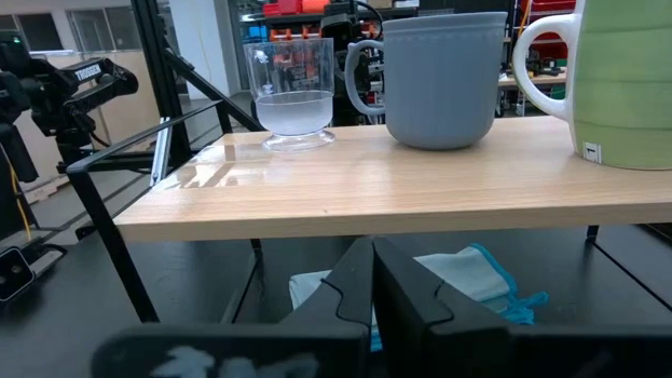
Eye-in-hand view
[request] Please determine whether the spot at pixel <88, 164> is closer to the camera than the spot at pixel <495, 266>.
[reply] Yes
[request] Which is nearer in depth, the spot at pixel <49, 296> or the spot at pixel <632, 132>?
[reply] The spot at pixel <632, 132>
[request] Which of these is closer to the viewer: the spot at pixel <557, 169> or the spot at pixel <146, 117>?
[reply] The spot at pixel <557, 169>
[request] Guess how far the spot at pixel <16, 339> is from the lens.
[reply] 31.1 centimeters
